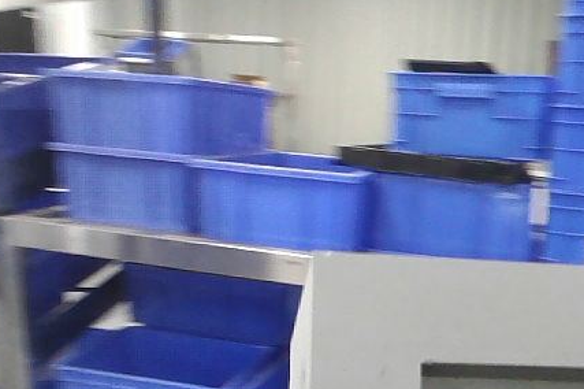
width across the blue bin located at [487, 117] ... 14.7cm
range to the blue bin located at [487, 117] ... 124.3cm
